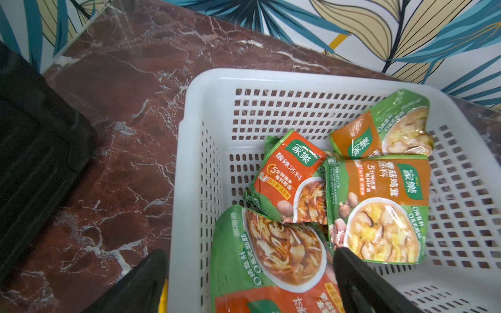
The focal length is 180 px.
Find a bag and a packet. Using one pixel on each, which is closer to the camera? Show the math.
Bag: pixel (378, 189), depth ≈ 22.6 cm
Packet: pixel (272, 270), depth ≈ 15.0 cm
Compare the depths: 15.0 < 22.6
Closer to the camera: packet
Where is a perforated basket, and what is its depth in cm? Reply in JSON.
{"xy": [244, 106], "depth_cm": 21.2}
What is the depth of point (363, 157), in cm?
25.1
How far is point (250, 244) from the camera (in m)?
0.153
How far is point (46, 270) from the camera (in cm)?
17.8
